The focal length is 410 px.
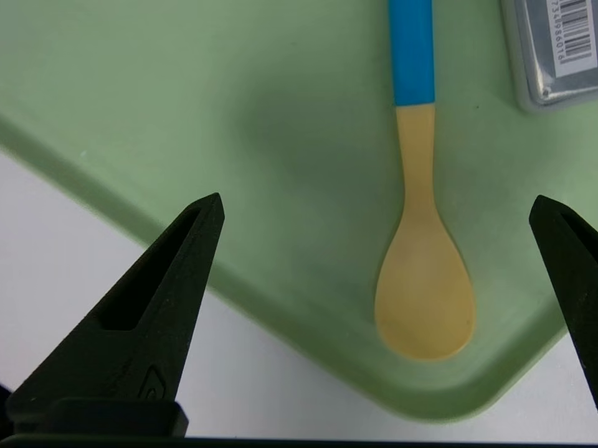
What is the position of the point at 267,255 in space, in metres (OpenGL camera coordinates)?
(-0.014, -0.014, -0.186)

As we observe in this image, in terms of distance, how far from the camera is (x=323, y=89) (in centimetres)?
16.2

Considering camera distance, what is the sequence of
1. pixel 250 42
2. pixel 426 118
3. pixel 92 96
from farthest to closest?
pixel 92 96
pixel 250 42
pixel 426 118

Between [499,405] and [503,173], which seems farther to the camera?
[499,405]

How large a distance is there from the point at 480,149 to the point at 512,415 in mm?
126

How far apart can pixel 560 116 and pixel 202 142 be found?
0.474 ft

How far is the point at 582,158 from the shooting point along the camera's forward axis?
0.471 feet

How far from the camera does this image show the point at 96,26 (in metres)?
0.178

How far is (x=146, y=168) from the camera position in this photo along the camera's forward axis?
190 mm

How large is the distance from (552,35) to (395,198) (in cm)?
7.9

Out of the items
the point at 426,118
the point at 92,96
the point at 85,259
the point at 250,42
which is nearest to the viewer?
the point at 426,118

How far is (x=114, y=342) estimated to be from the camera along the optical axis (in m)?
0.073

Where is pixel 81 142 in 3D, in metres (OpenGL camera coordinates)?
(-0.098, 0.037, -0.195)

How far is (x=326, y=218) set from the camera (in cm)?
17.5

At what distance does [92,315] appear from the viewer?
7.9 centimetres

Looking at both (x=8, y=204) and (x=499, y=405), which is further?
(x=8, y=204)

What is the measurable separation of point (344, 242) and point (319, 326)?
0.044 meters

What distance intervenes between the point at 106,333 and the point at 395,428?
16.8cm

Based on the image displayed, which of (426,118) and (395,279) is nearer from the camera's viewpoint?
(426,118)

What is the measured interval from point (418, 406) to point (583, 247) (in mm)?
125

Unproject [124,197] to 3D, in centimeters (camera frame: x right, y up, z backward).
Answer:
(-8.0, 1.2, -19.6)

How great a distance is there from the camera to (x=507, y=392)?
0.581ft

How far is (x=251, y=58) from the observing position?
0.166 meters
